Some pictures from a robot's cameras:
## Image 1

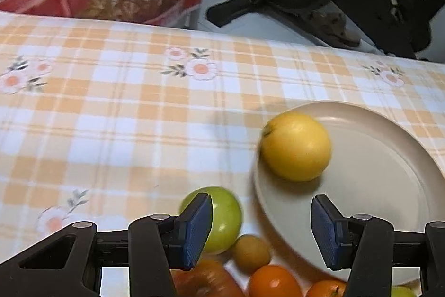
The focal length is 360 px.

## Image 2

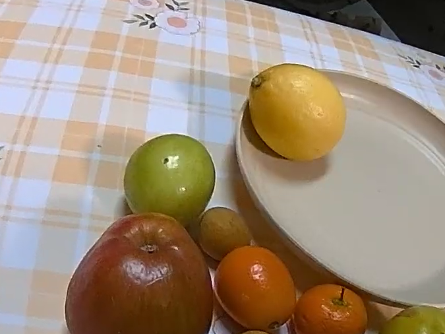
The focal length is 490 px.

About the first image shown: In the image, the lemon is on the right.
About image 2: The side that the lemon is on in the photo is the right.
